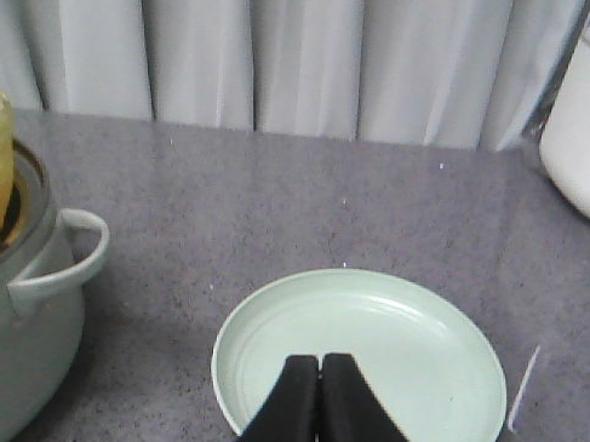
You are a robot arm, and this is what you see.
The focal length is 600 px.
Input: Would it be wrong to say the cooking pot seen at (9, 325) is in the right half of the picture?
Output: yes
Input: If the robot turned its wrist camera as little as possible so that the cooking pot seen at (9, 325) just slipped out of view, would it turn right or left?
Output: right
